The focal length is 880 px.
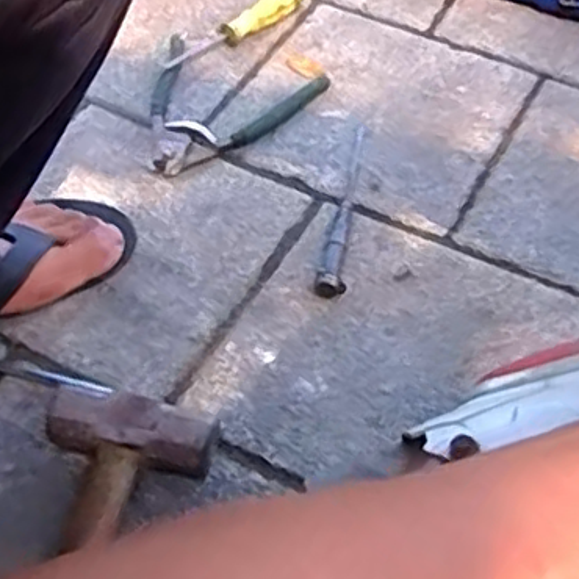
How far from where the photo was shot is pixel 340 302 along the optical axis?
2.252 ft

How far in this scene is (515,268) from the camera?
70.5cm

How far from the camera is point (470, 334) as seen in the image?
2.194 ft

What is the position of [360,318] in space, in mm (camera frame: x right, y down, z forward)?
(55, 22, 678)

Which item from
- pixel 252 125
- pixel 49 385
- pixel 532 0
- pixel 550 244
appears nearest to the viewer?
pixel 49 385

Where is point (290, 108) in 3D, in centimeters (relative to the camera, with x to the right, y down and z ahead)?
(0.1, -16.9, 81.9)

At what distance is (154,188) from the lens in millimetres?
758

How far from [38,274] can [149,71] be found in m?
0.27

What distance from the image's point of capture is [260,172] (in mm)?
771

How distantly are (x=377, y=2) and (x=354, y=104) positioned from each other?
0.16 metres

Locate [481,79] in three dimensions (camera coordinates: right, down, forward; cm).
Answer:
(18.8, -20.6, 84.6)

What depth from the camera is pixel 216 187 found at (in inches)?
29.90

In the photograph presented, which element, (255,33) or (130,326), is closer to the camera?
(130,326)

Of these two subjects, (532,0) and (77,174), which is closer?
(77,174)

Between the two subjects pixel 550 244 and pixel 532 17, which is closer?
pixel 550 244

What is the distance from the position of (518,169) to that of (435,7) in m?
0.25

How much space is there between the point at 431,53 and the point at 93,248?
0.41 m

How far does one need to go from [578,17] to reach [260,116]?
1.152 feet

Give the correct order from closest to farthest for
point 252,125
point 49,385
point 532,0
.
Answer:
1. point 49,385
2. point 252,125
3. point 532,0

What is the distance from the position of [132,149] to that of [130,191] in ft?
0.17

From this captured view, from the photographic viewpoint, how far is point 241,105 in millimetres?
822

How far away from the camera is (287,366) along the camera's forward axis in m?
0.65

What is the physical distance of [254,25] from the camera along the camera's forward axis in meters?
0.87
